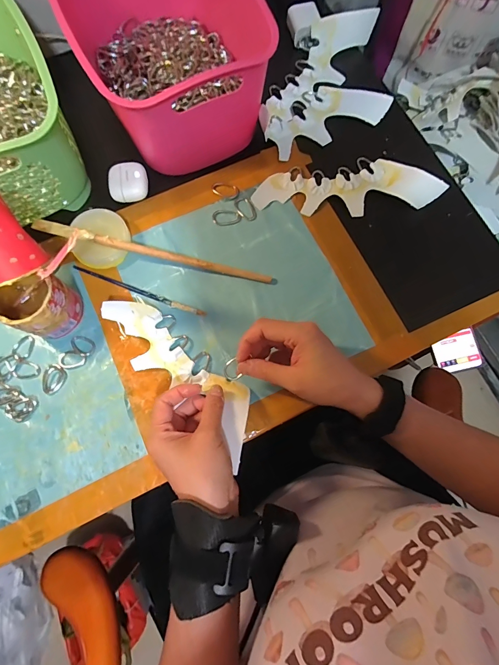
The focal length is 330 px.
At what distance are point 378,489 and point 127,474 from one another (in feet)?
0.93

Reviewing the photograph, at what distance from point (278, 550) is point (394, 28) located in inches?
33.15

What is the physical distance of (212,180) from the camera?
43.3 centimetres

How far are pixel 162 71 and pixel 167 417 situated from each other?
1.348 feet

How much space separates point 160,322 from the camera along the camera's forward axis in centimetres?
38.6

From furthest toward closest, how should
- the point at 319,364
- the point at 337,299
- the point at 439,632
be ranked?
the point at 337,299 → the point at 319,364 → the point at 439,632

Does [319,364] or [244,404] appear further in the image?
[244,404]

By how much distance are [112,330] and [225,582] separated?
27.1cm

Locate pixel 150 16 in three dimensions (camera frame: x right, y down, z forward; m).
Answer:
(-0.133, -0.427, 0.451)

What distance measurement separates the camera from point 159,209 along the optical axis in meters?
0.42

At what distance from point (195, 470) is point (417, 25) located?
2.602 ft

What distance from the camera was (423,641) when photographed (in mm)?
185

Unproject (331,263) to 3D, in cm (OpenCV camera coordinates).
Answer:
(10.1, -8.5, 41.2)

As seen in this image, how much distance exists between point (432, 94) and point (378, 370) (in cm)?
51.3

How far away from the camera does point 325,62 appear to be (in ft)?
1.55

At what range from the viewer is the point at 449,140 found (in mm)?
524

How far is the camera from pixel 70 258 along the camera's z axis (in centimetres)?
40.4

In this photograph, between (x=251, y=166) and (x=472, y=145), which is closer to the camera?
(x=251, y=166)

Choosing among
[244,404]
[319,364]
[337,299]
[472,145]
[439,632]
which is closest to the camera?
[439,632]

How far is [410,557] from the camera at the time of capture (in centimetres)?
22.3

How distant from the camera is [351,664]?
0.602ft

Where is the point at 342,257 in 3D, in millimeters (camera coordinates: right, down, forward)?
(115, -93, 414)

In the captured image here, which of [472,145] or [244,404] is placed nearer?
[244,404]
